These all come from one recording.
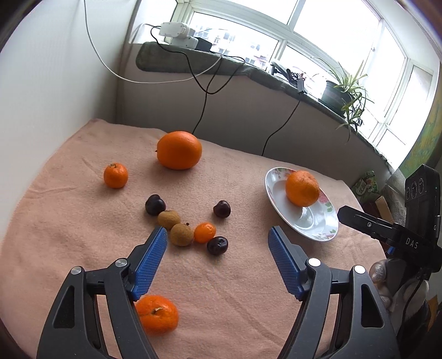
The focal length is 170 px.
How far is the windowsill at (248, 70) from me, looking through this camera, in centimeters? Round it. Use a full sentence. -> From where the picture was taken, the windowsill at (248, 70) is about 37 centimeters away.
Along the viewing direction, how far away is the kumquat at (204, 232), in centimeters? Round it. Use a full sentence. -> The camera is separated from the kumquat at (204, 232) by 19 centimeters.
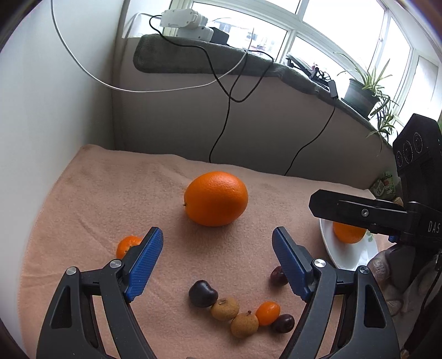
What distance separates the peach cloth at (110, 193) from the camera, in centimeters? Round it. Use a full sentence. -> The camera is separated from the peach cloth at (110, 193) by 19 centimeters.
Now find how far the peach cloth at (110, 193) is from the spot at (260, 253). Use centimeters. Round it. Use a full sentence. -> The vector from the spot at (260, 253) to the peach cloth at (110, 193) has a length of 21 centimeters.
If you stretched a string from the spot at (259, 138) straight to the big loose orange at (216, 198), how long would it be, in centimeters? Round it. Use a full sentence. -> As the crow flies, the spot at (259, 138) to the big loose orange at (216, 198) is 28 centimeters.
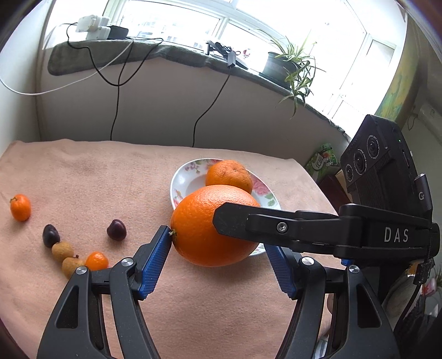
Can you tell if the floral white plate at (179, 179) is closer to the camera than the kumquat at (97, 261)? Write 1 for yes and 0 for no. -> 0
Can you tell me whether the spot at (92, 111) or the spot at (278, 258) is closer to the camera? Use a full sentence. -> Between the spot at (92, 111) and the spot at (278, 258), the lens is nearest to the spot at (278, 258).
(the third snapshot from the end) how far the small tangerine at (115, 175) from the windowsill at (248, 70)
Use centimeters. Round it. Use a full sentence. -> The real-world distance between the small tangerine at (115, 175) and the windowsill at (248, 70) is approximately 40 centimeters.
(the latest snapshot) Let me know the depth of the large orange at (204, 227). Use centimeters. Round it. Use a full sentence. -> The large orange at (204, 227) lies at roughly 10 centimeters from the camera.
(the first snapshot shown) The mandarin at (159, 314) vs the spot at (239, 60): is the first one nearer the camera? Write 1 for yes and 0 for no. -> 1
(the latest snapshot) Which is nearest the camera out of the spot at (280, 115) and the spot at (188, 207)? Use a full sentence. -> Of the spot at (280, 115) and the spot at (188, 207), the one in front from the camera's view is the spot at (188, 207).
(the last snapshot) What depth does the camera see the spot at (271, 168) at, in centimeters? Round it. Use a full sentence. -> Seen from the camera, the spot at (271, 168) lies at a depth of 42 centimeters.
